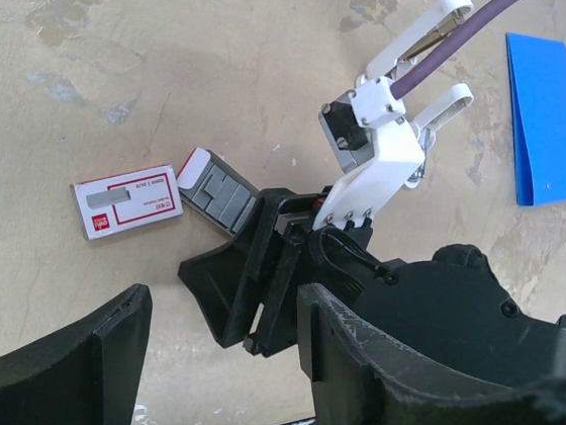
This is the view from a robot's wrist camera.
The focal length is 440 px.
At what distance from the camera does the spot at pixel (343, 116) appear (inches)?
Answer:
Around 8.5 inches.
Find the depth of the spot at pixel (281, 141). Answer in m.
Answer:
0.379 meters, roughly.
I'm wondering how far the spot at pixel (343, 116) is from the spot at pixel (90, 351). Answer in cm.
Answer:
I'd say 16.6 centimeters.
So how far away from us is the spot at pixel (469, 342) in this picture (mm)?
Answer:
About 133 millimeters from the camera.
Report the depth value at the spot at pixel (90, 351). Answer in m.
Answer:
Close to 0.087 meters.
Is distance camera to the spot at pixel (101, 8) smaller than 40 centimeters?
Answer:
yes
